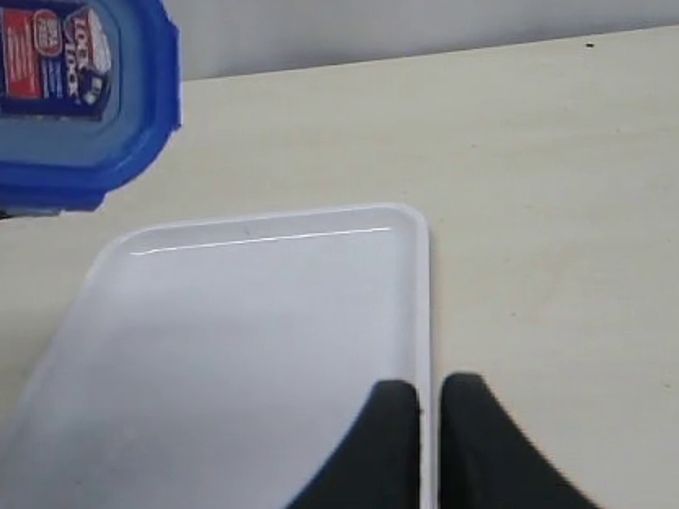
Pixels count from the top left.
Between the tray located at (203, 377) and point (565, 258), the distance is 19.6 cm.
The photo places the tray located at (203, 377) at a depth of 39.8 cm.
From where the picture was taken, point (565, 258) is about 42.1 cm away.
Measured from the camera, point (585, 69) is 59.4 cm away.
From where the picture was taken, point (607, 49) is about 61.5 cm away.
